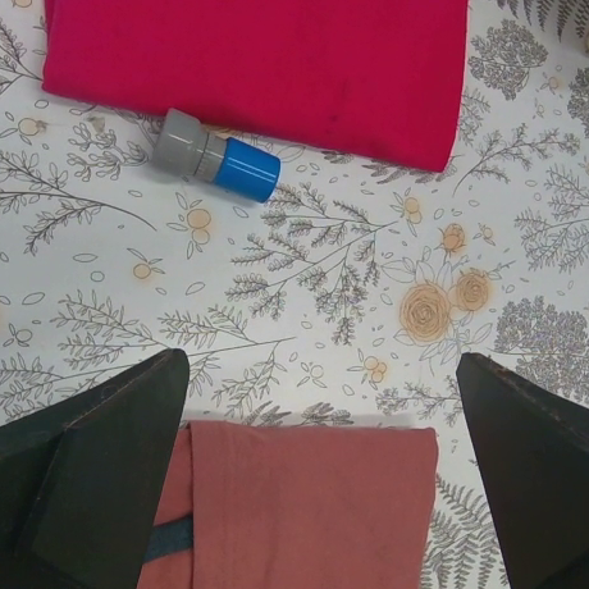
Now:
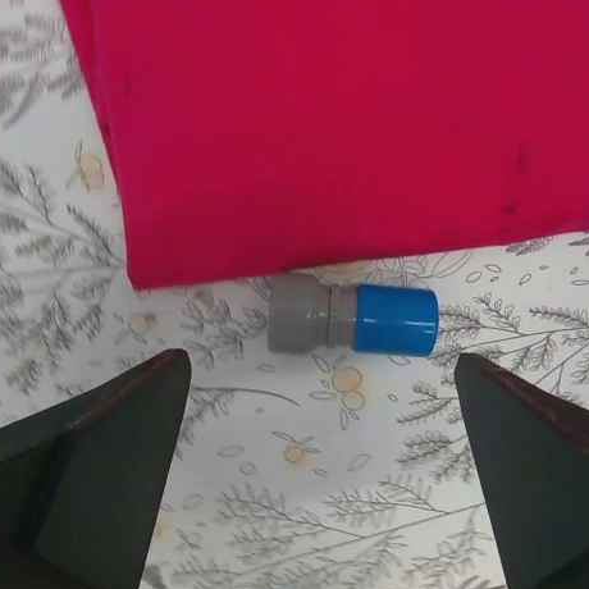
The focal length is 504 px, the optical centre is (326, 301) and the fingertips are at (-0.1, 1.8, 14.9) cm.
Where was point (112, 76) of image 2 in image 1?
out of view
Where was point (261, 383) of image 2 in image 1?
[128, 205]
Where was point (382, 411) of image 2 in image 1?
[221, 250]
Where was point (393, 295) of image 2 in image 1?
[252, 149]
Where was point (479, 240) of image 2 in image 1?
[310, 135]
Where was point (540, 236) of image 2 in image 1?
[346, 152]
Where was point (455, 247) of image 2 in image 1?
[293, 138]
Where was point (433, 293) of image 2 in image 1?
[277, 158]
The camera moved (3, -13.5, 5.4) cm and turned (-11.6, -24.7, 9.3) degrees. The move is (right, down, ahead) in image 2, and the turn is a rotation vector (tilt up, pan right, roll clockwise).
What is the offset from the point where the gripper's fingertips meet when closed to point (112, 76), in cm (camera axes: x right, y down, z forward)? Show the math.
In image 1: out of view, so can't triangulate
Depth ≈ 18.4 cm
Right of the camera = (x − centre x) × depth / focal length = (112 − 326) × 18.4 / 504 = -7.8 cm
Down from the camera = (y − centre y) × depth / focal length = (76 − 301) × 18.4 / 504 = -8.2 cm
From the fingertips = (right, down, depth) − fingertips = (-7.8, -8.2, 18.4) − (-0.1, 1.8, 14.9) = (-7.7, -10.0, 3.5) cm
Would closing now pinch that exact spot? no
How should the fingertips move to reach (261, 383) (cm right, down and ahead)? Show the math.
In image 1: (128, 205)
Lens distortion: small
With the camera's turn undone = (128, 205) rotated by (11.6, 24.7, -9.3) degrees = (330, 120)
Parallax in y = 120 − 383 = -263 px
Pixels from centre = 120 − 301 = -181 px
Depth = (focal length × move down − pixels from centre × move ahead) / parallax = (504 × (-13.5) − (-181) × 5.4) / (-263) = (-6804 − (-977.4)) / (-263) = -5826.6 / (-263) = 22.2 cm
Right of the camera = (x − centre x) × depth / focal length = (261 − 326) × 22.2 / 504 = -2.9 cm
Down from the camera = (y − centre y) × depth / focal length = (383 − 301) × 22.2 / 504 = 3.6 cm
From the fingertips = (right, down, depth) − fingertips = (-2.9, 3.6, 22.2) − (-0.1, 1.8, 14.9) = (-2.8, 1.8, 7.3) cm
Would closing now pinch that exact spot? no
